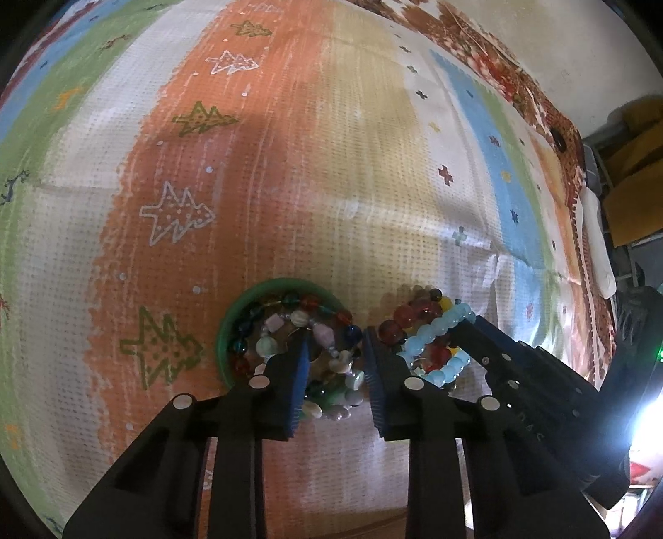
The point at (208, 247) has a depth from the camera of 114 mm.
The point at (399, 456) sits 135 mm from the camera.
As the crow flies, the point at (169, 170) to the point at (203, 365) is 103 mm.
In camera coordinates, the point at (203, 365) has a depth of 102 mm.
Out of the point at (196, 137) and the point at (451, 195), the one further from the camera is the point at (451, 195).
